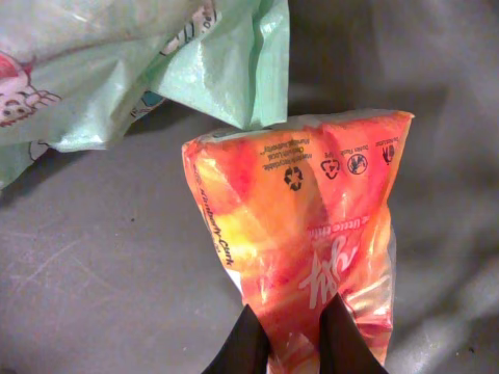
Query: Rotate the picture 270 degrees clockwise. Does the orange packet located at (291, 186) end up below or above the teal packet located at (72, 71)?
Result: above
Query: Splitting the picture with one vertical line so the orange packet located at (291, 186) and the teal packet located at (72, 71) land on different sides, which side gets the teal packet located at (72, 71): left or right?
Result: left
